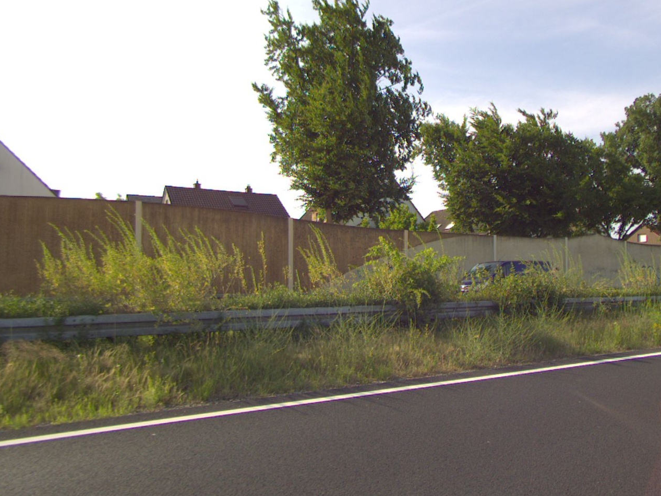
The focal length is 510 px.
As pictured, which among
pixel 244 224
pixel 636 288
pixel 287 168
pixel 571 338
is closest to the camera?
pixel 571 338

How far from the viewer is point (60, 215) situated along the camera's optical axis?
710 inches

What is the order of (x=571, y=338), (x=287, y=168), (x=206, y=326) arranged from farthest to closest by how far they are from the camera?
1. (x=287, y=168)
2. (x=571, y=338)
3. (x=206, y=326)

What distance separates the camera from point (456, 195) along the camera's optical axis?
113 feet

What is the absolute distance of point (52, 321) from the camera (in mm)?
6928

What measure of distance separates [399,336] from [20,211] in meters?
14.7

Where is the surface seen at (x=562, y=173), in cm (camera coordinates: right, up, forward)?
(1676, 518, 3621)

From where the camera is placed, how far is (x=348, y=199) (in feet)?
88.3

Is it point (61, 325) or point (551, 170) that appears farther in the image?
point (551, 170)

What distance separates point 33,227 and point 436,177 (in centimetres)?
2768

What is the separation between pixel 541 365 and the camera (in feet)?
23.7

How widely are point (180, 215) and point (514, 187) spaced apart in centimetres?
2177

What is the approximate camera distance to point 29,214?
57.8 feet

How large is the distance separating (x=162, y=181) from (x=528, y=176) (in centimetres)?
2920

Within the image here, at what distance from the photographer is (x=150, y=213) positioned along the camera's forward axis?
19.4m

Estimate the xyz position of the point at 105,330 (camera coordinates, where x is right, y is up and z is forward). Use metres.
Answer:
(-3.09, -1.09, 7.27)

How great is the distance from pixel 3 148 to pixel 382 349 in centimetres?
3556

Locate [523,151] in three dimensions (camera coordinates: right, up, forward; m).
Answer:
(14.19, 6.81, 37.11)

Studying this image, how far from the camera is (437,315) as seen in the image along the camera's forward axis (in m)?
9.86

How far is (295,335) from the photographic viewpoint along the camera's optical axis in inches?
329

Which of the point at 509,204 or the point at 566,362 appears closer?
the point at 566,362

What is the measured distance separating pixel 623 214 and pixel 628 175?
5709 mm

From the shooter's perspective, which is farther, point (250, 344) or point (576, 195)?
point (576, 195)
